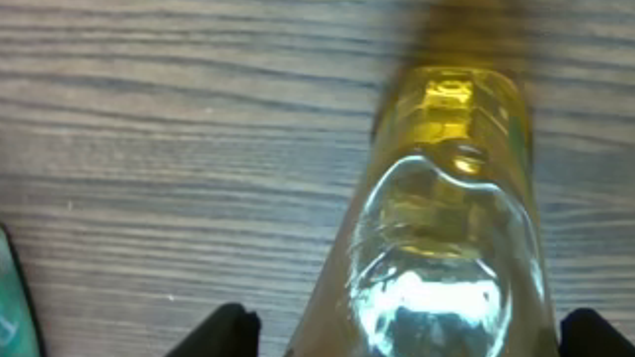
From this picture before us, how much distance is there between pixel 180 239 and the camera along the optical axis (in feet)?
0.74

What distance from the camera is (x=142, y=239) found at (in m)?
0.23

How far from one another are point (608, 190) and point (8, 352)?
20.5 cm

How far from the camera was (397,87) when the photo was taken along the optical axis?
184 mm

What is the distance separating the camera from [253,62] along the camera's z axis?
191 millimetres

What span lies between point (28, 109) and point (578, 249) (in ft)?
0.58

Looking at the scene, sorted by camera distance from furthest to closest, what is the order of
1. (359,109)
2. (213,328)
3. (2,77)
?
1. (2,77)
2. (359,109)
3. (213,328)

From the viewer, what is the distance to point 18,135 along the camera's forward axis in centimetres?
22.2

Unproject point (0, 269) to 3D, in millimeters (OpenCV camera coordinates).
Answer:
(-103, 29, 237)

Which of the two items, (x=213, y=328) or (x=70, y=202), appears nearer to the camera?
(x=213, y=328)

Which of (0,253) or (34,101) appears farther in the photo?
(0,253)

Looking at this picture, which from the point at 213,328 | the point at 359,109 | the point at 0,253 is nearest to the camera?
the point at 213,328

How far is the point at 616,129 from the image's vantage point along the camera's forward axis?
0.568 ft

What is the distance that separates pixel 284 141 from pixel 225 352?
0.12m

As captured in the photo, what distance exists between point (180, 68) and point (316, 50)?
0.04 metres

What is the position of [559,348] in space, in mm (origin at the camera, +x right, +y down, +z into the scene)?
(35, 25, 91)

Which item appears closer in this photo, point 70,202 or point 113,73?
point 113,73

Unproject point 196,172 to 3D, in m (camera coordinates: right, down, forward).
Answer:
(-0.037, -0.003, 0.213)

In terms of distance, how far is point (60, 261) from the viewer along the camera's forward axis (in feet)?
0.79

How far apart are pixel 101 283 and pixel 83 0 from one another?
99 mm

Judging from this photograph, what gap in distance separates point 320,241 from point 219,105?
5.4 cm

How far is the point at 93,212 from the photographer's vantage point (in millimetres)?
228

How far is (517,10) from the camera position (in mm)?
166
